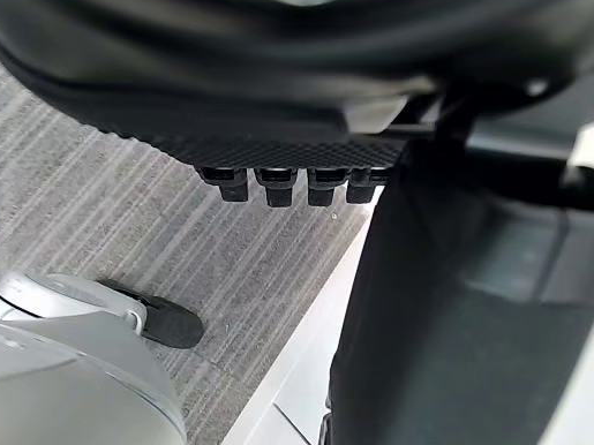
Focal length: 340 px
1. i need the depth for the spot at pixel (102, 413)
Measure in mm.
The spot at pixel (102, 413) sits about 83 mm away.
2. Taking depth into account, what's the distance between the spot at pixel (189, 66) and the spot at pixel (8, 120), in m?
approx 0.70 m
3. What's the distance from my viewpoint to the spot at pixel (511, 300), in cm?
The camera is 4 cm from the spot at pixel (511, 300).
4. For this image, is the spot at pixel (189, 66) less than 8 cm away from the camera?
yes
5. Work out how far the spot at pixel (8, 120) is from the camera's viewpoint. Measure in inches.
Around 22 in.
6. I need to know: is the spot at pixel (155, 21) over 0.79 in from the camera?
yes
